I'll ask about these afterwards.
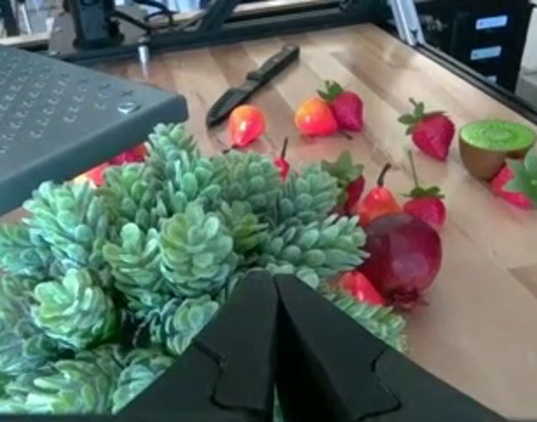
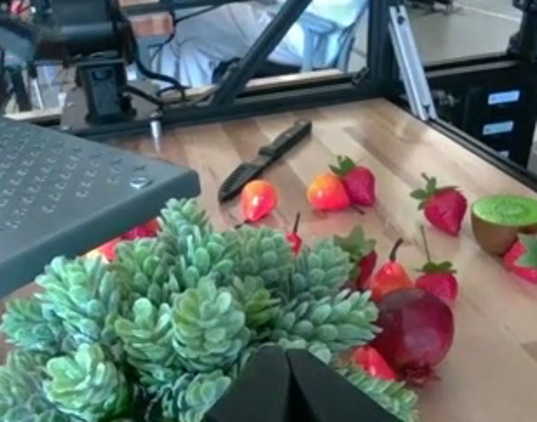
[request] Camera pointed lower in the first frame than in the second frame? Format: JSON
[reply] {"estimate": "yes"}
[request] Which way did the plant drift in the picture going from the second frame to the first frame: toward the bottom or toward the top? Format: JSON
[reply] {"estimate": "toward the top"}
